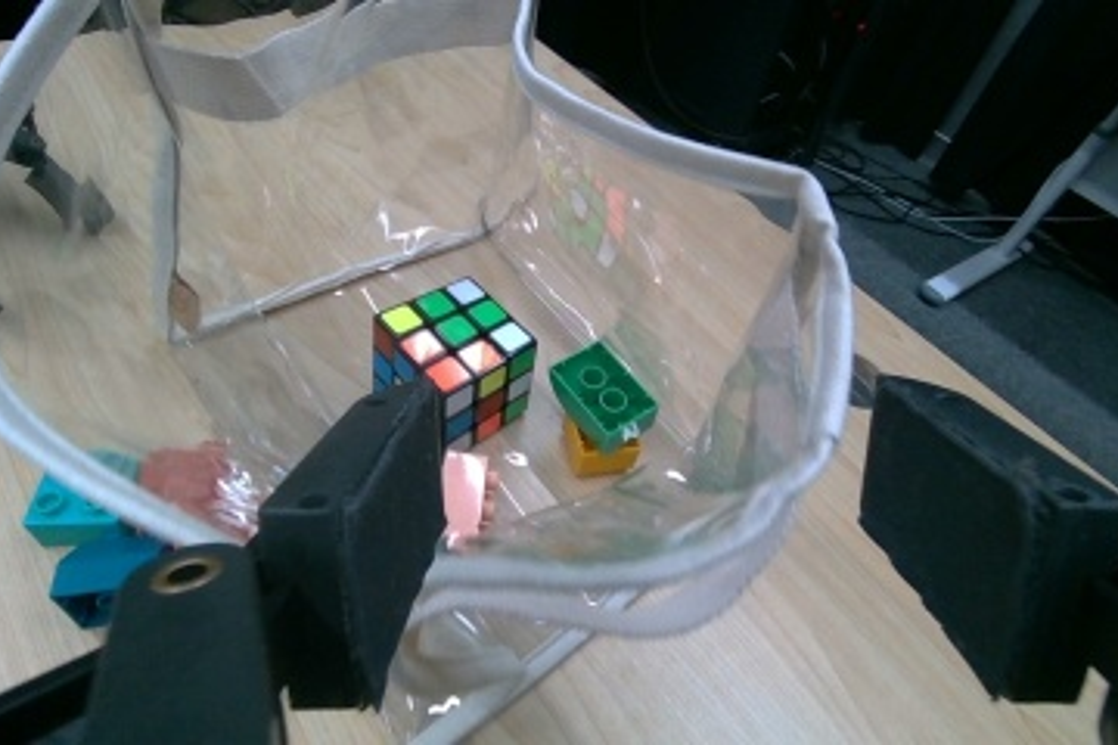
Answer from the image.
1. What's the depth of the pink brick at x=470, y=498 in this frame? Answer in mm.
about 294 millimetres
2. Let's figure out how wide the green building brick at x=604, y=386 is. Answer in mm.
about 53 millimetres
3. What's the z-distance of the yellow brick at x=597, y=454 from the camera? Answer in mm.
about 328 millimetres
